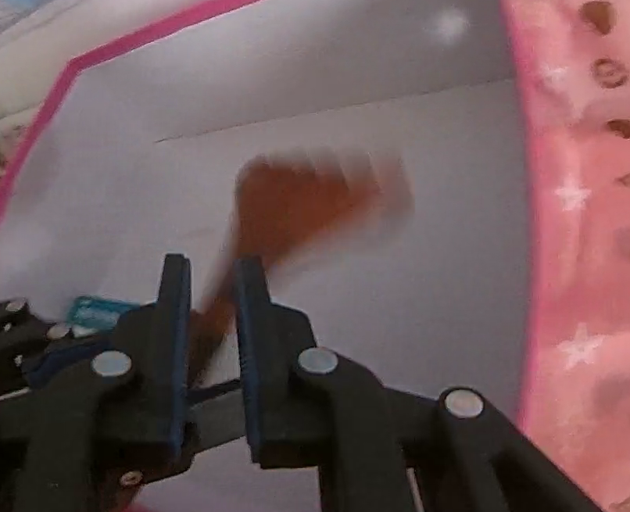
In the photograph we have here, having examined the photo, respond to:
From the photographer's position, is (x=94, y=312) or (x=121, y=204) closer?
(x=94, y=312)

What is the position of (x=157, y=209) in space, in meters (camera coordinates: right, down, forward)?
(-0.115, -0.033, 0.339)

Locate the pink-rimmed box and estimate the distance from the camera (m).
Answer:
(38, 143), 0.278 m

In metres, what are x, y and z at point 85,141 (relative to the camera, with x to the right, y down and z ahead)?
(-0.166, -0.080, 0.313)

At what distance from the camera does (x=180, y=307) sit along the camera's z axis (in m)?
0.099

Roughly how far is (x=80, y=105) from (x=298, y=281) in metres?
0.207

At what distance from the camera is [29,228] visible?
0.905ft

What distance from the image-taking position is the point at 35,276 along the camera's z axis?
0.281 meters

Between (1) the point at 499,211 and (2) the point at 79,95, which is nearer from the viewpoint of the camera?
(1) the point at 499,211

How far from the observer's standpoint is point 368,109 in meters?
0.287

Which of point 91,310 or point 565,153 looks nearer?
point 565,153

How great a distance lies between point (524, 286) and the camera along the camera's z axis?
0.198m

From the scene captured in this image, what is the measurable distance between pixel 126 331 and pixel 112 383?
0.017m

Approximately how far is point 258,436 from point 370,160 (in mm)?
219

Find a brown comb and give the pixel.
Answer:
(305, 198)

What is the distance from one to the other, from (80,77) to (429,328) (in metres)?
0.288

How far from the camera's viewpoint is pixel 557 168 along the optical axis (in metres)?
0.220

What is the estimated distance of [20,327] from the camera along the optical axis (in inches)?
5.37

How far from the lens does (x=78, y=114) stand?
0.305 m
